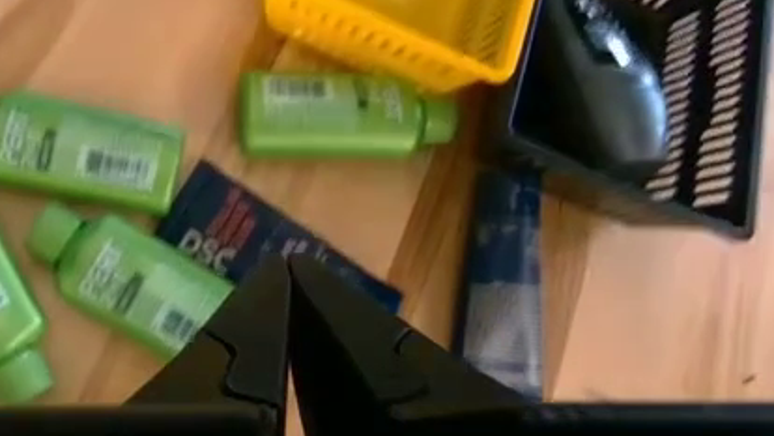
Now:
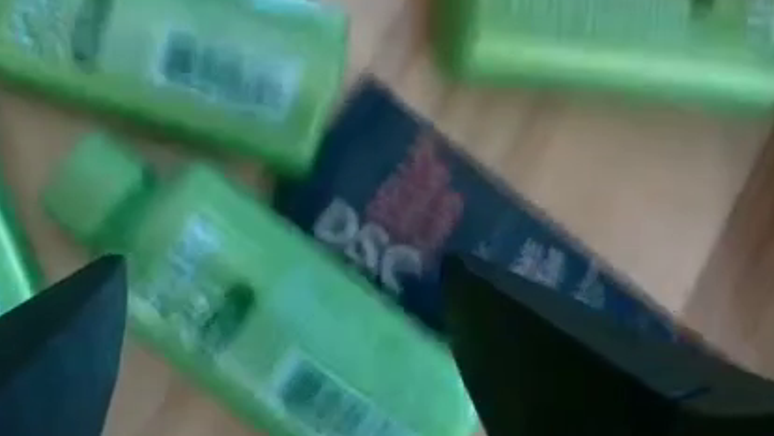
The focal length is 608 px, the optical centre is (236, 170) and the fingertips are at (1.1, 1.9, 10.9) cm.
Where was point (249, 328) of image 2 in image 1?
[140, 295]
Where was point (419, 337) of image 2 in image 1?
[229, 288]
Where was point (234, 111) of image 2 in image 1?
[125, 186]
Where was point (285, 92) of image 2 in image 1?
[151, 174]
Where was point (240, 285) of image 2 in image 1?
[136, 275]
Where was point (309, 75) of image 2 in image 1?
[164, 164]
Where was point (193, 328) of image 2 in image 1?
[113, 299]
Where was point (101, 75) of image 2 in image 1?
[52, 175]
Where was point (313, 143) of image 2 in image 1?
[169, 198]
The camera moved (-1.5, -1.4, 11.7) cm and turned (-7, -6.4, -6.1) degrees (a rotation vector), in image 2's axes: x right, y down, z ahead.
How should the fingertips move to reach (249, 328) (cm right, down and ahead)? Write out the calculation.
Same point in image 1: (140, 295)
Lens distortion: small
Without the rotation = (140, 295) rotated by (7, 6.4, 6.1) degrees = (201, 211)
Disparity in y = 211 - 328 = -117 px
Pixels from centre = 211 - 170 = 41 px
Depth = (focal length * move down - pixels from centre * move ahead) / disparity = (608 * (-1.4) - 41 * 11.7) / (-117) = (-851.2 - 479.7) / (-117) = -1330.9 / (-117) = 11.4 cm
Right of the camera = (x - centre x) * depth / focal length = (249 - 236) * 11.4 / 608 = 0.2 cm
Down from the camera = (y - centre y) * depth / focal length = (328 - 170) * 11.4 / 608 = 3.0 cm
Offset = (right, down, depth) - fingertips = (0.2, 3.0, 11.4) - (1.1, 1.9, 10.9) = (-0.9, 1.1, 0.5) cm
Between the fingers? maybe
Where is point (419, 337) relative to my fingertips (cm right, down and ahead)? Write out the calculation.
Same point in image 1: (229, 288)
Lens distortion: small
Without the rotation = (229, 288) rotated by (7, 6.4, 6.1) degrees = (288, 215)
Disparity in x = 288 - 419 = -131 px
Pixels from centre = 288 - 236 = 52 px
Depth = (focal length * move right - pixels from centre * move ahead) / disparity = (608 * (-1.5) - 52 * 11.7) / (-131) = (-912 - 608.4) / (-131) = -1520.4 / (-131) = 11.6 cm
Right of the camera = (x - centre x) * depth / focal length = (419 - 236) * 11.6 / 608 = 3.5 cm
Down from the camera = (y - centre y) * depth / focal length = (337 - 170) * 11.6 / 608 = 3.2 cm
Offset = (right, down, depth) - fingertips = (3.5, 3.2, 11.6) - (1.1, 1.9, 10.9) = (2.4, 1.3, 0.7) cm
Between the fingers? maybe
